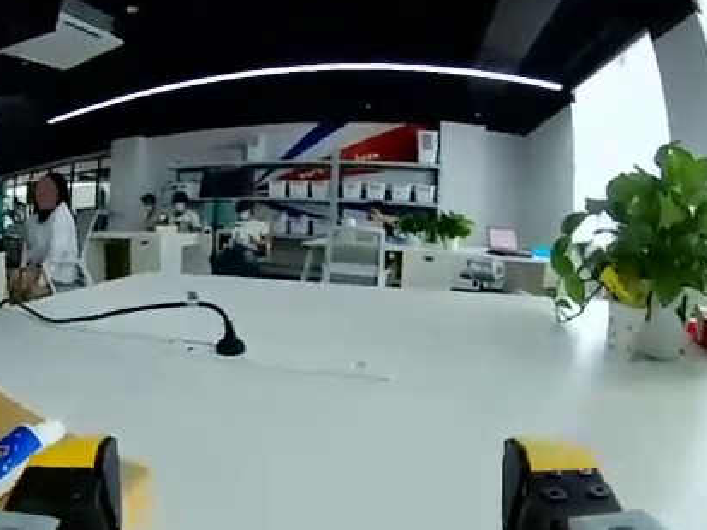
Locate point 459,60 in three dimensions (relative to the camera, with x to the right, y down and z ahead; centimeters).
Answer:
(123.4, -225.5, 344.1)

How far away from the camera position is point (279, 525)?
165mm

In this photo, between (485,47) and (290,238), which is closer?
(485,47)

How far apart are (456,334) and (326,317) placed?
0.231m

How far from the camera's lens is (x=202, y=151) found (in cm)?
524.6

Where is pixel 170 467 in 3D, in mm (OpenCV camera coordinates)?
(-124, 141, 199)

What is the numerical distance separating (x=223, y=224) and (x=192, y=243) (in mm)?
437

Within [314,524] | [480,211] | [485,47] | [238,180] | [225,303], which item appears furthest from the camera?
[480,211]

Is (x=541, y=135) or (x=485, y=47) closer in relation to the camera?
(x=485, y=47)

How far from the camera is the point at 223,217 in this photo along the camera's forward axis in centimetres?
390.4

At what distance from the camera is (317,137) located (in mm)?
5202

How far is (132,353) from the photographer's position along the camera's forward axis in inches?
15.22

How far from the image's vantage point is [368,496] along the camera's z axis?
199 millimetres

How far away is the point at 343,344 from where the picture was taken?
0.502 meters

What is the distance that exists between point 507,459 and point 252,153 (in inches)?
222.21

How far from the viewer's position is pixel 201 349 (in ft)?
1.411

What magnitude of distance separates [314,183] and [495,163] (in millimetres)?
2676

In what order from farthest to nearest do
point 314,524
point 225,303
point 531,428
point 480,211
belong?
point 480,211 → point 225,303 → point 531,428 → point 314,524

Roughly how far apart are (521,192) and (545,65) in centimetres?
201.4

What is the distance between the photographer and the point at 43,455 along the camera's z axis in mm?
65

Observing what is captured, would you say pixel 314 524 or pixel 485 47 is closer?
pixel 314 524

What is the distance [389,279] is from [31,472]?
2945 mm

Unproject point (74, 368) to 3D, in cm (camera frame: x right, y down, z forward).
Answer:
(-31.7, 11.7, 31.3)
